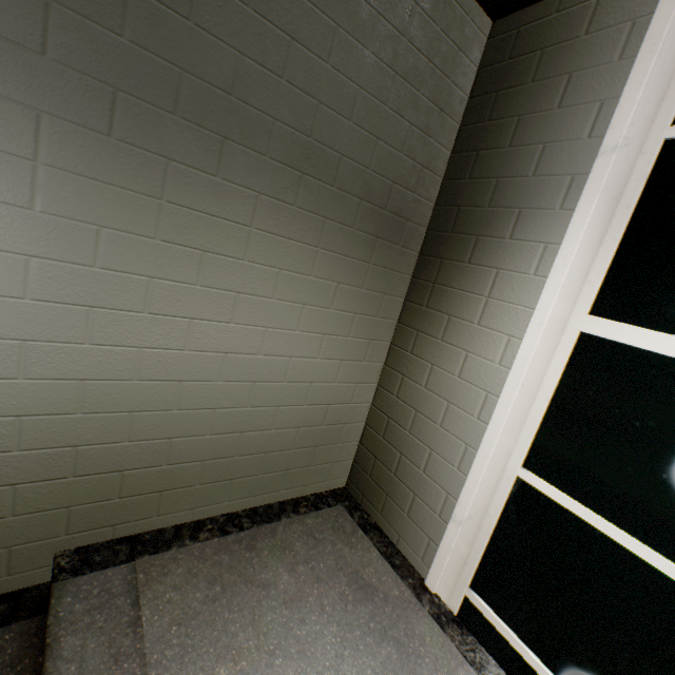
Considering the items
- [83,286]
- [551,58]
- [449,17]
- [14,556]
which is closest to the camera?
[83,286]

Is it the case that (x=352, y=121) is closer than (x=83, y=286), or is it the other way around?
(x=83, y=286)

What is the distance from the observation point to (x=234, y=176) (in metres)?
1.56

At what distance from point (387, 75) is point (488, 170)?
0.78m

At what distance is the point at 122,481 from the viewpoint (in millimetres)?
1730

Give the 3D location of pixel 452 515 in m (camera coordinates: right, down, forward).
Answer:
(0.67, 1.03, 1.96)

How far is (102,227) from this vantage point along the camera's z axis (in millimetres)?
1349

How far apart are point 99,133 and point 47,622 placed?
1.96 metres

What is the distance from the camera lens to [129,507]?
1.80 meters

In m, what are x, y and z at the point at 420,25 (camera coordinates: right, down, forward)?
(0.45, -1.68, 1.82)

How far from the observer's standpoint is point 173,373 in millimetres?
1694

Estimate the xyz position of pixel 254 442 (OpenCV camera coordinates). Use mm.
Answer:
(-518, 657, 2113)

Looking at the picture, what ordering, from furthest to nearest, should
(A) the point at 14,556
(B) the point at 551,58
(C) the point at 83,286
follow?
1. (B) the point at 551,58
2. (A) the point at 14,556
3. (C) the point at 83,286

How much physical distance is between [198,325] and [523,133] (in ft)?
6.65

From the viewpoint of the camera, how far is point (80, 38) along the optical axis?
3.77 ft

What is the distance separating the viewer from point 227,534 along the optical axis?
6.64 ft

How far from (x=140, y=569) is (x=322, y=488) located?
1.27 metres

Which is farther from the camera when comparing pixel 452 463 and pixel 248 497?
pixel 248 497

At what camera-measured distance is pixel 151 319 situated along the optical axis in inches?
61.2

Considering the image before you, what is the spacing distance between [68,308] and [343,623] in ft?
6.41

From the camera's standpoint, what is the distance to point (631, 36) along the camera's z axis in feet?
4.97

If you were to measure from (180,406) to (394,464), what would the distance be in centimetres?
146

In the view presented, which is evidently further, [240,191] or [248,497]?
[248,497]
